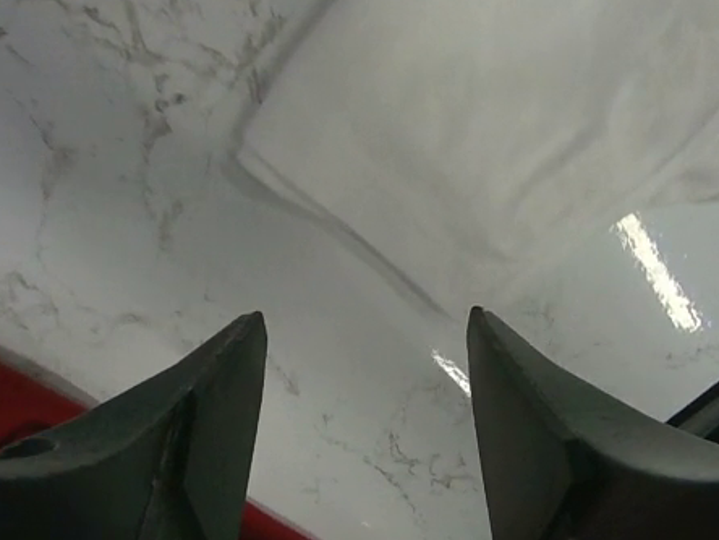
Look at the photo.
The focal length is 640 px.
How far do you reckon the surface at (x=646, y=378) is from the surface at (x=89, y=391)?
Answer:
They're about 217mm apart.
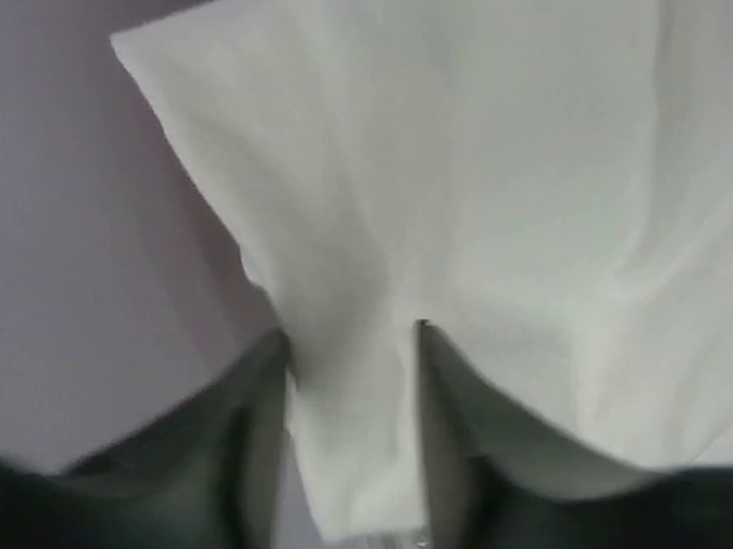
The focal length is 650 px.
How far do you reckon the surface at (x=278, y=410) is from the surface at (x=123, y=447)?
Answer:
They're about 65mm apart.
